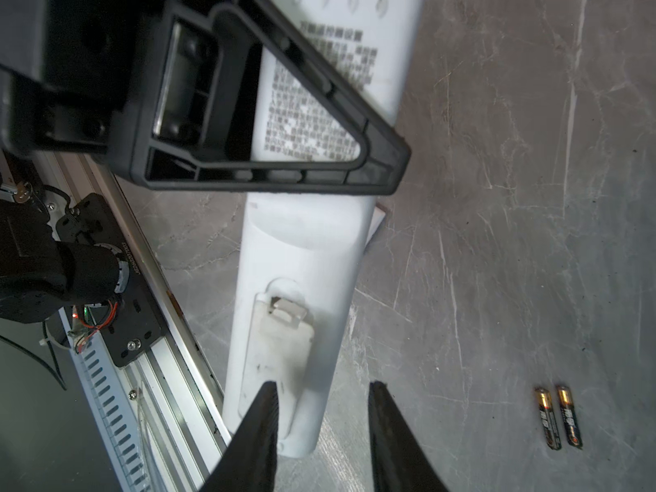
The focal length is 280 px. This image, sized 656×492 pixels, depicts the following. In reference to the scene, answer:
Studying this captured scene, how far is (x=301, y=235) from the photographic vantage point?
0.101m

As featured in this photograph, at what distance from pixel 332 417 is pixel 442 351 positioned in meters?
0.125

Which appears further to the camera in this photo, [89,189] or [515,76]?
[89,189]

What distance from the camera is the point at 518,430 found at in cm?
25.2

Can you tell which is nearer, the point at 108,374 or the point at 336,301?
the point at 336,301

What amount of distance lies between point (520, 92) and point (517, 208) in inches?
4.58

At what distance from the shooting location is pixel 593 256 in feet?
0.843

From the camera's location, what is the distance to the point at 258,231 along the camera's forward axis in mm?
105

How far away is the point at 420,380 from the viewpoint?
0.270 meters

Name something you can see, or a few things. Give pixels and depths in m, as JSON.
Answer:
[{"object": "battery cover", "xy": [276, 354], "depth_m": 0.108}, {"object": "remote control", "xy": [317, 263], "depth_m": 0.102}, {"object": "table", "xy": [540, 213], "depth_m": 0.268}]

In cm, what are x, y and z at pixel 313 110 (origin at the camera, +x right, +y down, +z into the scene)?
(-0.5, -4.1, 8.8)

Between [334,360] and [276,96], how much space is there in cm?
9.7

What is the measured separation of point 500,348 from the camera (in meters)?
0.261

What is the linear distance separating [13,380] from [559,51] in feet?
2.371

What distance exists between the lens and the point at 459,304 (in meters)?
0.271

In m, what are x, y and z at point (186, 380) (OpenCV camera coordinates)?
(-0.159, 0.141, 0.312)

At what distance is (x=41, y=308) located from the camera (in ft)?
0.807
